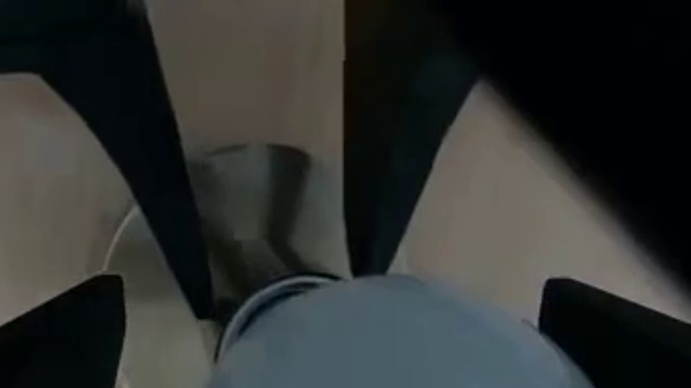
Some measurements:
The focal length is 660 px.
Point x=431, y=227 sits 242 mm from the camera.
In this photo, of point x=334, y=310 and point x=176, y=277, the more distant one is point x=176, y=277.
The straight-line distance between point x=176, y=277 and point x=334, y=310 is 81 mm.
